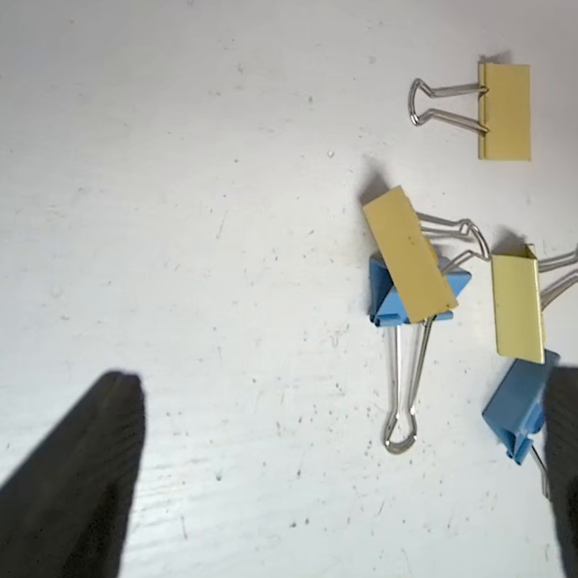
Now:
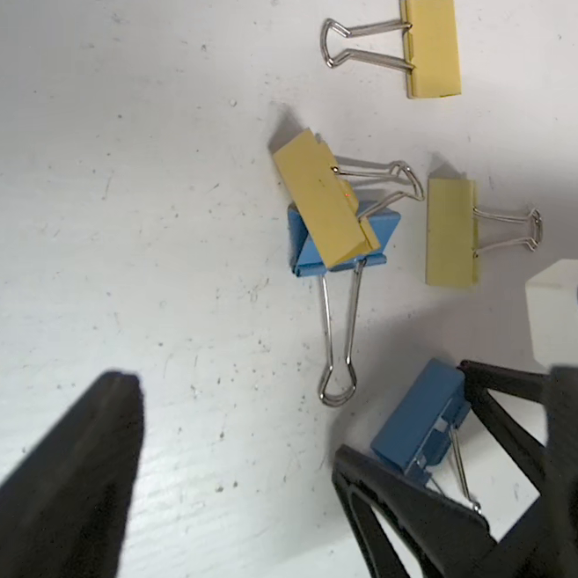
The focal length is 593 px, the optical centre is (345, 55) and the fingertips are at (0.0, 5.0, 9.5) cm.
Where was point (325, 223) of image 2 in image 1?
[411, 281]
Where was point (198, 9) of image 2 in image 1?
[308, 62]
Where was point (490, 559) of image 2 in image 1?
out of view
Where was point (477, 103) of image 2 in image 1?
[537, 167]
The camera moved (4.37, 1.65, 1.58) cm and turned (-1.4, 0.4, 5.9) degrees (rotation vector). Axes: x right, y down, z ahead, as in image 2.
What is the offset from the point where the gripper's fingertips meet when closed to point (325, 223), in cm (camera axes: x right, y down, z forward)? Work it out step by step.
Match in image 1: (411, 281)
Lens distortion: small
With the camera's turn undone = (411, 281) rotated by (1.4, -0.4, -5.9) degrees = (428, 257)
Shift in x = 428 - 325 = 103 px
Pixels from centre = 428 - 345 = 83 px
Depth = (focal length * move right - pixels from centre * move ahead) / shift = (593 * 4.37 - 83 * 1.58) / 103 = (2591.41 - 131.14) / 103 = 2460.27 / 103 = 23.9 cm
Right of the camera ≈ -0.8 cm
Down from the camera ≈ 6.3 cm
Offset = (right, down, depth) - fingertips = (-0.8, 6.3, 23.9) - (0.0, 5.0, 9.5) = (-0.8, 1.3, 14.4) cm
Between the fingers? no
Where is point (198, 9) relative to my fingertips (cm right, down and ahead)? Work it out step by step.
Match in image 1: (308, 62)
Lens distortion: small
With the camera's turn undone = (308, 62) rotated by (1.4, -0.4, -5.9) degrees = (304, 52)
Shift in x = 304 - 198 = 106 px
Pixels from centre = 304 - 345 = -41 px
Depth = (focal length * move right - pixels from centre * move ahead) / shift = (593 * 4.37 - (-41) * 1.58) / 106 = (2591.41 - (-64.78)) / 106 = 2656.19 / 106 = 25.1 cm
Right of the camera = (x - centre x) * depth / focal length = (198 - 345) * 25.1 / 593 = -6.2 cm
Down from the camera = (y - centre y) * depth / focal length = (9 - 55) * 25.1 / 593 = -1.9 cm
Offset = (right, down, depth) - fingertips = (-6.2, -1.9, 25.1) - (0.0, 5.0, 9.5) = (-6.2, -6.9, 15.6) cm
Between the fingers? no
